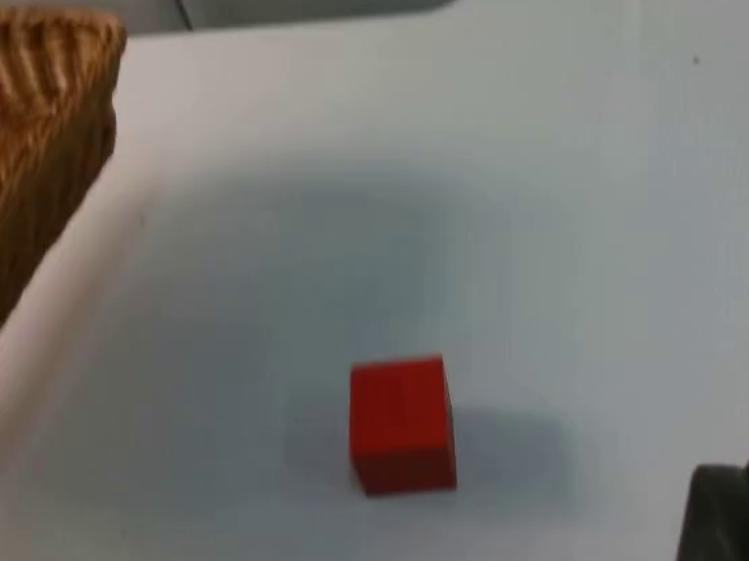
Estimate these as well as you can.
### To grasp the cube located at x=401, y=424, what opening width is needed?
approximately 5.1 cm

